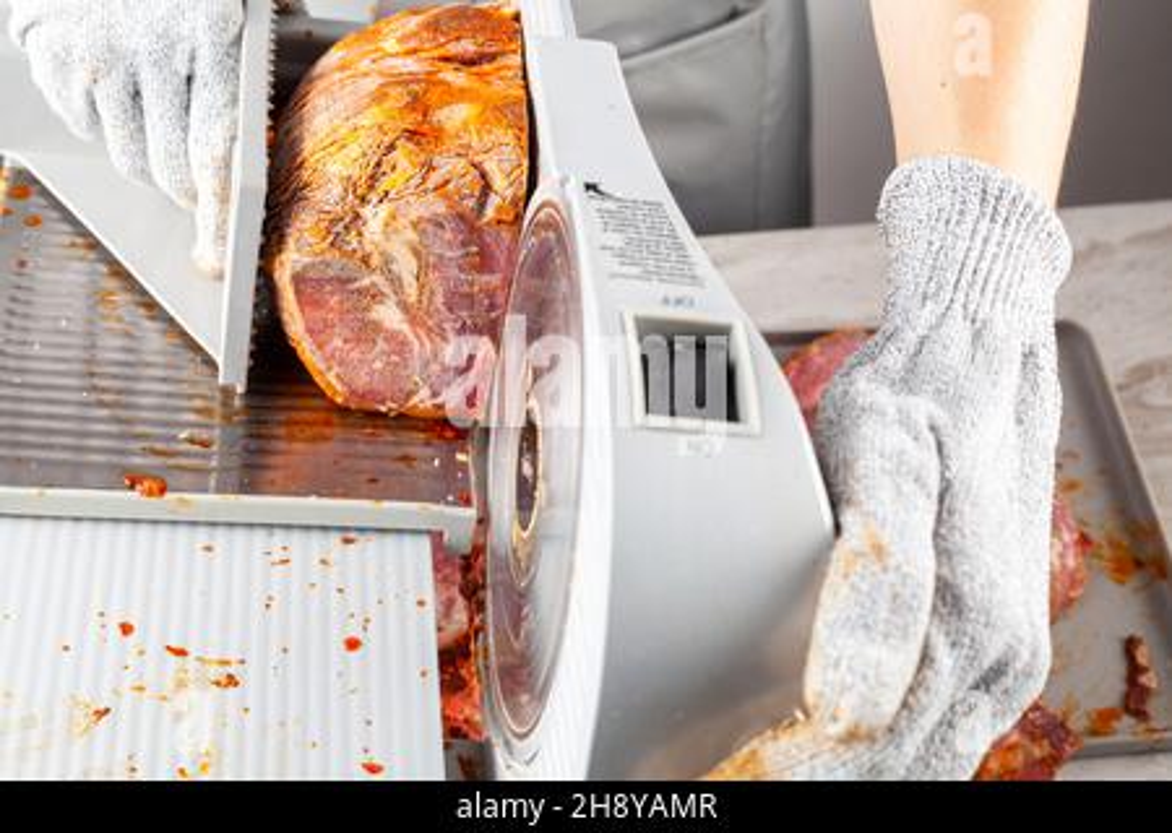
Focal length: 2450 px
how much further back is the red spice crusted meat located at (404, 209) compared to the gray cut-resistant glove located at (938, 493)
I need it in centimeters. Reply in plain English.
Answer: The red spice crusted meat located at (404, 209) sits 17.4 cm further back.
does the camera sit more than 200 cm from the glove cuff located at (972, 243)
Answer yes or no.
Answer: No
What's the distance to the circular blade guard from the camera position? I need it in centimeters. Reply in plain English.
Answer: It's roughly 84.7 cm from the lens.
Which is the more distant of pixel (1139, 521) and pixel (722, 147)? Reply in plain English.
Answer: Pixel (722, 147), it's more distant.
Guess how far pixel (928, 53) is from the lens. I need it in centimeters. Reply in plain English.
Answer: It's roughly 101.6 cm from the lens.
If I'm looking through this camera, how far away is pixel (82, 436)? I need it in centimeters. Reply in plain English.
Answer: Maybe 95.5 cm.
